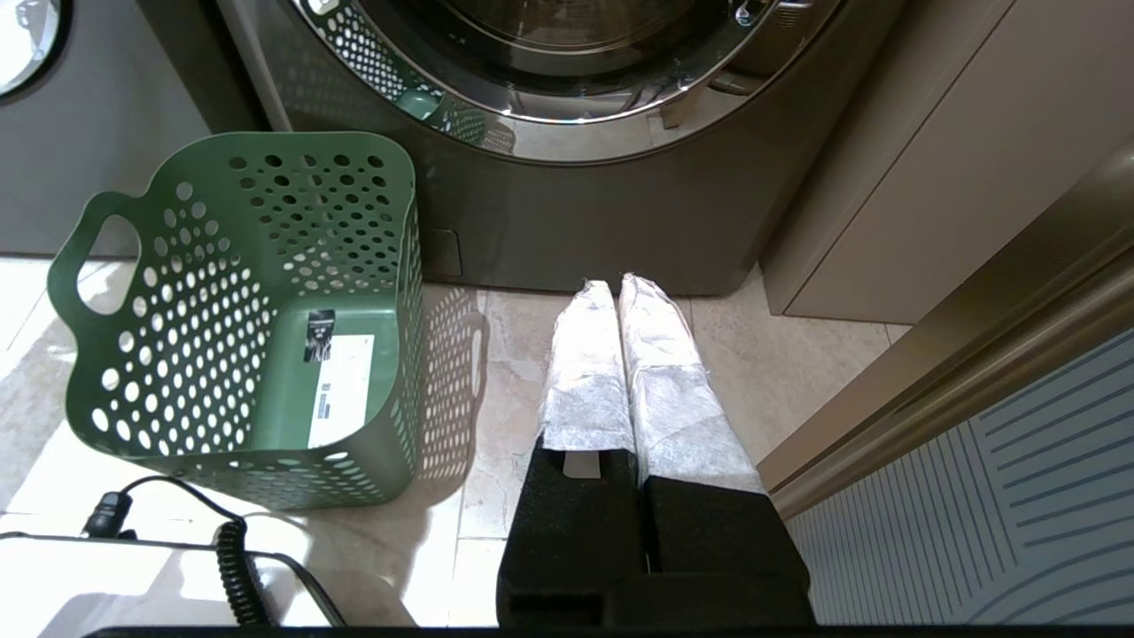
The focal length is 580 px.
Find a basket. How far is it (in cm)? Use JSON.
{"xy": [273, 215], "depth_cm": 72.7}
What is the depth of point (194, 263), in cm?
65.3
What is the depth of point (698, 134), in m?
0.636
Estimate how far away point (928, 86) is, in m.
0.587
